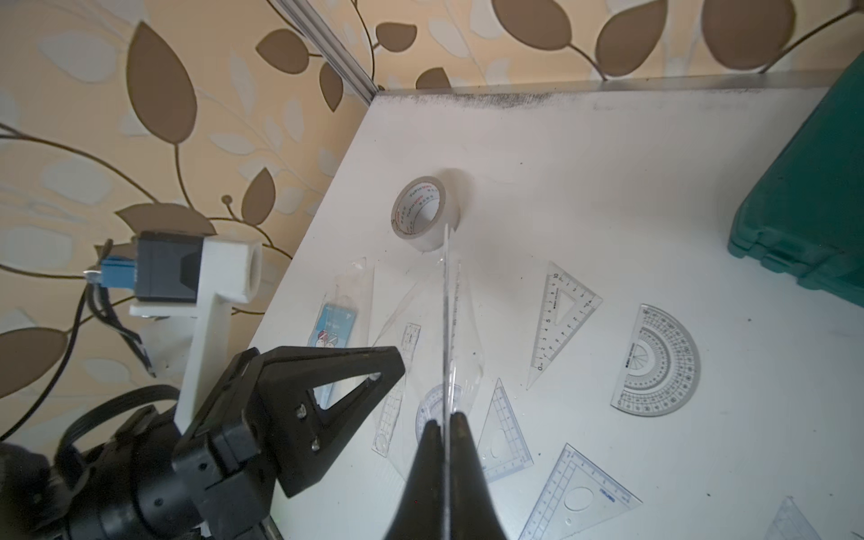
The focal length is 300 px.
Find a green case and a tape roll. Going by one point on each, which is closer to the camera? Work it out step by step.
Green case: pixel (790, 226), depth ≈ 22.4 cm
Tape roll: pixel (412, 209), depth ≈ 48.5 cm
Depths: 22.4 < 48.5
Answer: green case
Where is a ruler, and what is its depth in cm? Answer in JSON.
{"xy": [580, 499], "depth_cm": 27.9}
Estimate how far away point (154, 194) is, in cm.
50.3
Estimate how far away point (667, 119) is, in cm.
34.8
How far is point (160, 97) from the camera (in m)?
0.482
